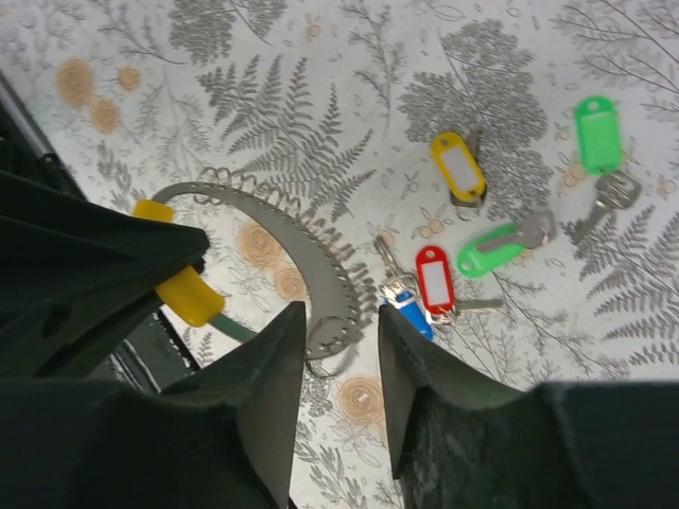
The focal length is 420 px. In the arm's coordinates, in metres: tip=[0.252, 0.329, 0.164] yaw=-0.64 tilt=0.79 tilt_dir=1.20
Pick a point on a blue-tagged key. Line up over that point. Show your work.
Blue-tagged key: at (399, 291)
Going straight down, the gripper lands at: (399, 259)
Offset right in the picture ≈ 0.000 m
Offset up in the picture ≈ -0.022 m
Picture right, in the arm's axes = (cos(yaw), sin(yaw)) = (cos(-0.64), sin(-0.64)) = (0.802, -0.597)
Picture up, in the arm's axes = (-sin(yaw), cos(yaw)) = (0.597, 0.802)
Move = offset right * picture right + offset up * picture up = 0.000 * (0.802, -0.597) + (-0.022) * (0.597, 0.802) = (-0.013, -0.018) m
Goal = tip + move = (0.252, 0.329) + (-0.013, -0.018) = (0.239, 0.311) m
Distance to move = sqrt((-0.013)^2 + (-0.018)^2) = 0.022 m
Lined up before the move (within 0.02 m)? 0.022 >= 0.02, so no
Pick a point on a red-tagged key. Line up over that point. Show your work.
Red-tagged key: at (432, 264)
Going straight down, the gripper lands at: (399, 259)
Offset right in the picture ≈ 0.023 m
Offset up in the picture ≈ -0.003 m
Picture right, in the arm's axes = (cos(yaw), sin(yaw)) = (cos(-0.64), sin(-0.64)) = (0.802, -0.597)
Picture up, in the arm's axes = (-sin(yaw), cos(yaw)) = (0.597, 0.802)
Move = offset right * picture right + offset up * picture up = 0.023 * (0.802, -0.597) + (-0.003) * (0.597, 0.802) = (0.017, -0.016) m
Goal = tip + move = (0.252, 0.329) + (0.017, -0.016) = (0.269, 0.313) m
Distance to move = sqrt(0.017^2 + (-0.016)^2) = 0.023 m
Lined up before the move (within 0.02 m)? 0.023 >= 0.02, so no
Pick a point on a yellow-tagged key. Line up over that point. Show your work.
Yellow-tagged key: at (458, 167)
Going straight down, the gripper lands at: (399, 259)
Offset right in the picture ≈ 0.039 m
Offset up in the picture ≈ 0.064 m
Picture right, in the arm's axes = (cos(yaw), sin(yaw)) = (cos(-0.64), sin(-0.64)) = (0.802, -0.597)
Picture up, in the arm's axes = (-sin(yaw), cos(yaw)) = (0.597, 0.802)
Move = offset right * picture right + offset up * picture up = 0.039 * (0.802, -0.597) + 0.064 * (0.597, 0.802) = (0.069, 0.028) m
Goal = tip + move = (0.252, 0.329) + (0.069, 0.028) = (0.321, 0.357) m
Distance to move = sqrt(0.069^2 + 0.028^2) = 0.074 m
Lined up before the move (within 0.02 m)? 0.074 >= 0.02, so no
